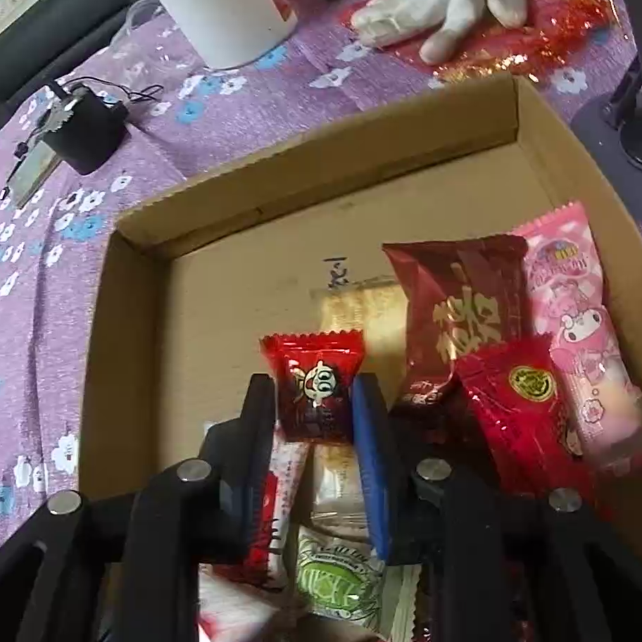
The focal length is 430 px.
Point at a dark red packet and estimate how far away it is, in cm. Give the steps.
Position in the image: (315, 367)
Edge pixels: (312, 333), (317, 440)
Size in the image = sqrt((317 - 312)^2 + (440 - 333)^2) = 107 px
Actual size: about 3.1 cm
Distance = focal length * actual size / size in the image = 430 * 3.1 / 107 = 12.5 cm
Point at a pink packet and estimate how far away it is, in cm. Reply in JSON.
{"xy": [620, 427], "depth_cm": 9.6}
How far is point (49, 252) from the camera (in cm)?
28.1
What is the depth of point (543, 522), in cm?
6.0
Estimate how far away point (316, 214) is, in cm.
20.0
